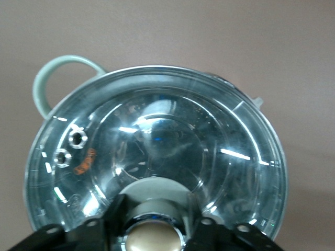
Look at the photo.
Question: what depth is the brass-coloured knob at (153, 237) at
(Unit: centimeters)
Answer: 12.5 centimeters

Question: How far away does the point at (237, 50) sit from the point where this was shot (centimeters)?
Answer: 29.9 centimeters

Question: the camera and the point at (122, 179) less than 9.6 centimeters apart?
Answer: no

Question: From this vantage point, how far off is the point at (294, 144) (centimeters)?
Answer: 33.0 centimeters

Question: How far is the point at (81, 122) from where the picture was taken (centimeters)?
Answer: 17.7 centimeters

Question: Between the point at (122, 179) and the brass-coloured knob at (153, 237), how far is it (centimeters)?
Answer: 8.0 centimeters

